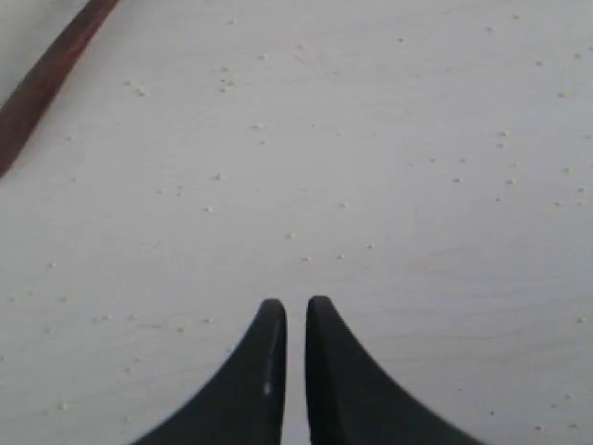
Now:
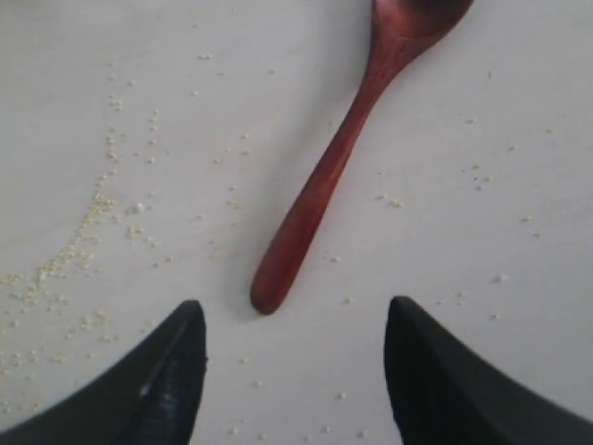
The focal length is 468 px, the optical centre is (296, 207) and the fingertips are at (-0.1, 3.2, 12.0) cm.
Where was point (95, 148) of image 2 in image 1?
out of view
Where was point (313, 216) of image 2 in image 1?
[43, 91]
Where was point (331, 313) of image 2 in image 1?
[56, 188]
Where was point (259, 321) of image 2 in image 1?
out of view
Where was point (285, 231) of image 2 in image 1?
[14, 102]
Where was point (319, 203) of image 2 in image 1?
[56, 77]
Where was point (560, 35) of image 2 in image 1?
out of view
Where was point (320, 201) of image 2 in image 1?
[58, 74]
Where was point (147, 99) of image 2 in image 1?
out of view
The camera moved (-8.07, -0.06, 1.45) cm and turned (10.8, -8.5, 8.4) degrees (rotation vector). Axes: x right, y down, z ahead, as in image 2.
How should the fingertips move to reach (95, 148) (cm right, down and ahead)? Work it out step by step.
In image 1: out of view, so can't triangulate
Depth ≈ 21.4 cm
Right of the camera = (x - centre x) × depth / focal length = (95 - 296) × 21.4 / 468 = -9.2 cm
Down from the camera = (y - centre y) × depth / focal length = (148 - 207) × 21.4 / 468 = -2.7 cm
Offset = (right, down, depth) - fingertips = (-9.2, -2.7, 21.4) - (-0.1, 3.2, 12.0) = (-9.1, -5.9, 9.4) cm
Between the fingers? no
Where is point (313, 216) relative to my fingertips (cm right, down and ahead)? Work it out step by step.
In image 1: (43, 91)
Lens distortion: small
Without the rotation = (43, 91) rotated by (-10.8, 8.5, -8.4) degrees = (124, 216)
Parallax in x = 124 - 313 = -189 px
Pixels from centre = 124 - 296 = -172 px
Depth = (focal length × move right - pixels from centre × move ahead) / parallax = (468 × (-8.07) - (-172) × 1.45) / (-189) = (-3776.76 - (-249.4)) / (-189) = -3527.36 / (-189) = 18.7 cm
Right of the camera = (x - centre x) × depth / focal length = (313 - 296) × 18.7 / 468 = 0.7 cm
Down from the camera = (y - centre y) × depth / focal length = (216 - 207) × 18.7 / 468 = 0.4 cm
Offset = (right, down, depth) - fingertips = (0.7, 0.4, 18.7) - (-0.1, 3.2, 12.0) = (0.8, -2.8, 6.7) cm
Between the fingers? no
